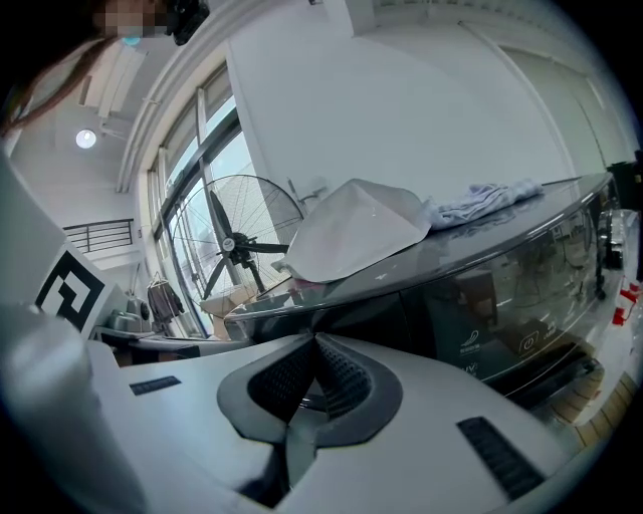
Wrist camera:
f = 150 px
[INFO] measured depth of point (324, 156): 749 millimeters
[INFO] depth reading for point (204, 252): 1708 millimeters
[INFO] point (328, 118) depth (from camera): 691 millimeters
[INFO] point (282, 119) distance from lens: 773 millimeters
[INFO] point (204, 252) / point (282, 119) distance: 1771 millimeters
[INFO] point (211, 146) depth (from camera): 1290 millimeters
